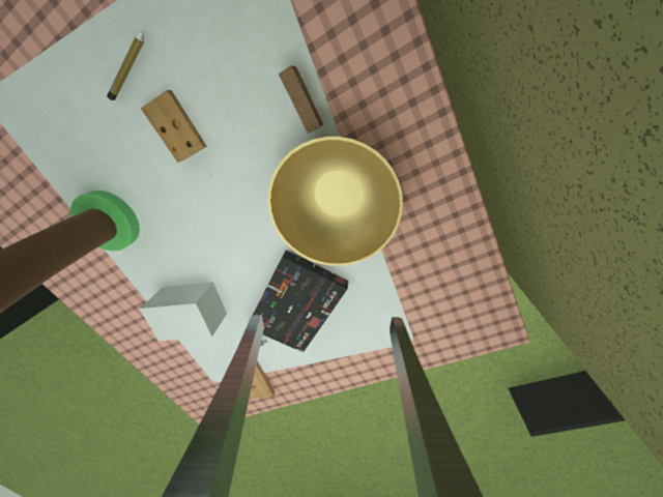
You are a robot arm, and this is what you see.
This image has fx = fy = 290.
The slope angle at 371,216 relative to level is 42°.
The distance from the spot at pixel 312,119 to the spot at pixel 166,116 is 18 centimetres.
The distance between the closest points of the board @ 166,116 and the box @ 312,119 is 13 centimetres.
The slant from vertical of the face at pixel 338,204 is 90°.
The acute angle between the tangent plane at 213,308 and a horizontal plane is 90°.
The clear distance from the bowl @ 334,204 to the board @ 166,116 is 11 centimetres.
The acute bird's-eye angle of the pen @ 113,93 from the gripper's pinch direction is 47°.
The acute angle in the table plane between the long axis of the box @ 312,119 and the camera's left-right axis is 64°.
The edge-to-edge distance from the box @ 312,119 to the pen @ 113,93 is 16 centimetres.
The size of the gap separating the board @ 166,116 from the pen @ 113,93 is 3 centimetres.
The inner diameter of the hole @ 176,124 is 1 centimetre.
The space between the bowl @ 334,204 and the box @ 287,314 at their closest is 4 centimetres.
